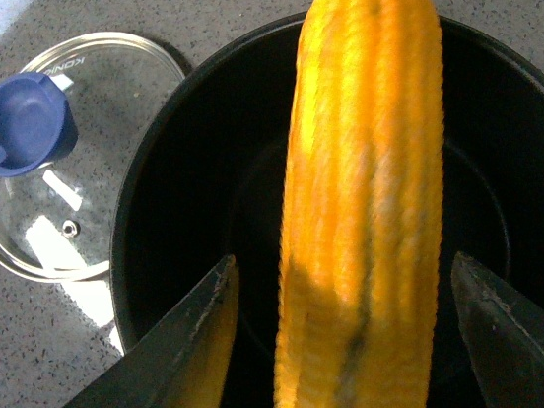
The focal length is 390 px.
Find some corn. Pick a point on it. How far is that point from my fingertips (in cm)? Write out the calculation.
Where the fingertips would meet: pixel (340, 264), depth ≈ 10.0 cm
Corn: pixel (361, 233), depth ≈ 9.1 cm
Forward = object depth − fingertip depth = 9.1 − 10.0 = -0.9 cm
Right of the fingertips ≈ 0.4 cm
Down from the fingertips ≈ -0.9 cm
Distance = √(forward² + right² + down²) = √((-0.9)² + 0.4² + (-0.9)²) = 1.3 cm
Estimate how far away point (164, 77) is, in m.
0.249
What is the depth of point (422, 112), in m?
0.099
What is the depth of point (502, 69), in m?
0.136
